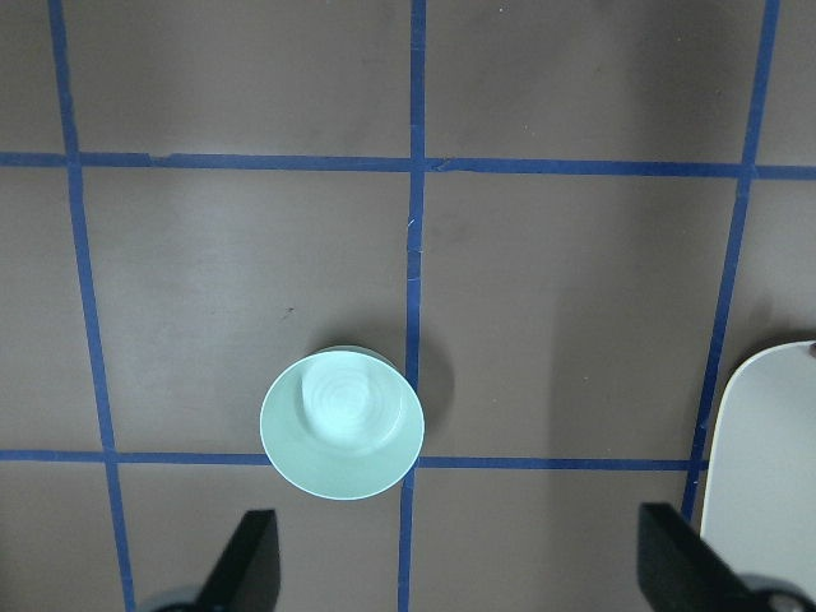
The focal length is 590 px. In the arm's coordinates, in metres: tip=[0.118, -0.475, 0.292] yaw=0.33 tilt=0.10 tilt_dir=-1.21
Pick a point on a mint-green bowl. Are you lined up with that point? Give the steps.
Mint-green bowl: at (342, 425)
Going straight down, the gripper lands at: (425, 301)
Offset right in the image: about -0.067 m
Offset up in the image: about -0.100 m
Image right, in the arm's axes = (cos(yaw), sin(yaw)) = (cos(0.33), sin(0.33)) = (0.946, 0.324)
Image up, in the arm's axes = (-sin(yaw), cos(yaw)) = (-0.324, 0.946)
Move = offset right * image right + offset up * image up = -0.067 * (0.946, 0.324) + (-0.100) * (-0.324, 0.946) = (-0.031, -0.116) m
Target = tip + move = (0.118, -0.475) + (-0.031, -0.116) = (0.087, -0.591) m
Distance to move = sqrt((-0.031)^2 + (-0.116)^2) = 0.120 m
Lined up (within 0.02 m)? 0.120 >= 0.02, so no
